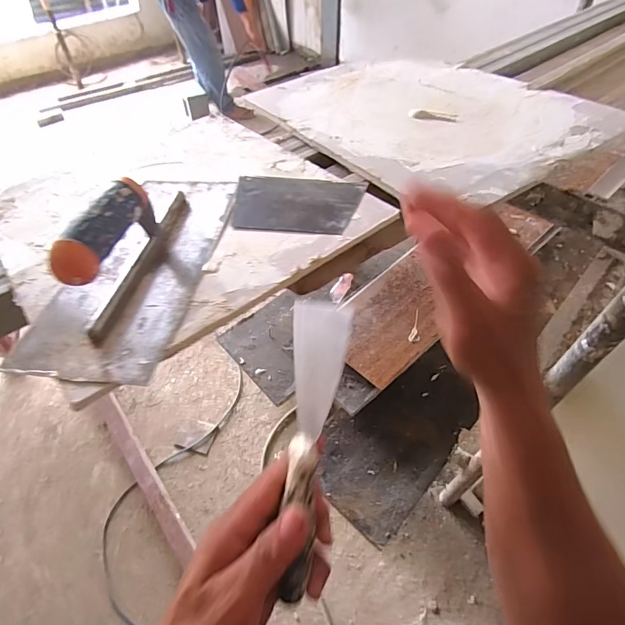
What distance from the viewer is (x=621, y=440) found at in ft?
3.35

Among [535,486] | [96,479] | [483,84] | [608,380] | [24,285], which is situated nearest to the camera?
[535,486]

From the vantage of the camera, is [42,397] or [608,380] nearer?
[608,380]

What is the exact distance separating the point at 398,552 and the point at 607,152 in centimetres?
138.6

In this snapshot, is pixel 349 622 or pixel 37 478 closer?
pixel 349 622

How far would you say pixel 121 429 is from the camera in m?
1.61

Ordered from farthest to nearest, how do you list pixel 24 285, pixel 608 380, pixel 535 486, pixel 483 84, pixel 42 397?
pixel 42 397 → pixel 608 380 → pixel 483 84 → pixel 24 285 → pixel 535 486

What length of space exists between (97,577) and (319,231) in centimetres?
149.4

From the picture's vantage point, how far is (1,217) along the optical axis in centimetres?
46.4

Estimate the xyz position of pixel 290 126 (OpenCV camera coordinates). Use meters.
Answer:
(-0.031, -0.264, 0.585)

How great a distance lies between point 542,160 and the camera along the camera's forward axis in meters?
0.49

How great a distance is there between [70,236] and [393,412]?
0.62 metres

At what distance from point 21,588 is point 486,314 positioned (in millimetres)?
1747

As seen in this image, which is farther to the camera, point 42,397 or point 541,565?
point 42,397

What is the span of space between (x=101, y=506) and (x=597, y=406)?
159.7 centimetres

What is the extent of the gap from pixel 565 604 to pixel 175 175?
54.7 centimetres

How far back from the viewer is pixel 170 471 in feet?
5.00

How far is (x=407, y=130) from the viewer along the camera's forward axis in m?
0.56

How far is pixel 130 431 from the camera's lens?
1.61 metres

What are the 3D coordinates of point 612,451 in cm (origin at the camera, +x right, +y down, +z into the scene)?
(76.2, 35.4, 104.3)

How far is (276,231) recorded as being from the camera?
1.378ft

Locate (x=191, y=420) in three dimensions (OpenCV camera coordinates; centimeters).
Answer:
(-49.0, 43.7, 165.7)

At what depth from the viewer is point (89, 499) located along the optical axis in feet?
4.86
